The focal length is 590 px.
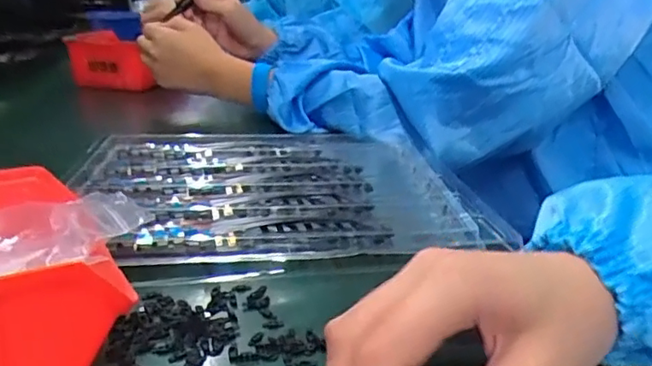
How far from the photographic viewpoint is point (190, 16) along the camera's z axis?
0.729 metres

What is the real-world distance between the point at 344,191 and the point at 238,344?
173 mm

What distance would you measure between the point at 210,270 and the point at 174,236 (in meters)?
0.033

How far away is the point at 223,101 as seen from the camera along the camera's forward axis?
2.318 ft

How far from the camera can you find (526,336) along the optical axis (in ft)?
0.667

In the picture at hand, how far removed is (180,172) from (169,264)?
5.54 inches

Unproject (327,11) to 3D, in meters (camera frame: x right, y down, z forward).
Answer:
(0.002, -0.274, 0.936)

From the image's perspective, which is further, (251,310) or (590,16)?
(590,16)

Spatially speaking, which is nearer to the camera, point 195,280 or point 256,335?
point 256,335

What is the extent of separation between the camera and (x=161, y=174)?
0.447m

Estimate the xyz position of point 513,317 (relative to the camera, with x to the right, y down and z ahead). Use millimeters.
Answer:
(66, 47, 204)

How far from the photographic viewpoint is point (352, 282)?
336mm

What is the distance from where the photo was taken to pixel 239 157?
477 millimetres

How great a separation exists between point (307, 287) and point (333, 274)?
1.7cm

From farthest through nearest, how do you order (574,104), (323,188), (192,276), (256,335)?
(574,104), (323,188), (192,276), (256,335)

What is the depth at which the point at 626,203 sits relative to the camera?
0.810 feet

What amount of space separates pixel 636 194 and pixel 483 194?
15.35 inches

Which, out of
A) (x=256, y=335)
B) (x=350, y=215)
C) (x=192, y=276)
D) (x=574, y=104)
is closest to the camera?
(x=256, y=335)

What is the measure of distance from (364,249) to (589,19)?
337 mm

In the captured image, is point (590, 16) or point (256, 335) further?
point (590, 16)

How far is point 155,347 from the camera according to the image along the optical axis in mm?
265

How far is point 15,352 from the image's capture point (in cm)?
20.8

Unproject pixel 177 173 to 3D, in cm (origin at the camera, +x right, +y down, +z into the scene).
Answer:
(-11.3, -0.8, 44.7)
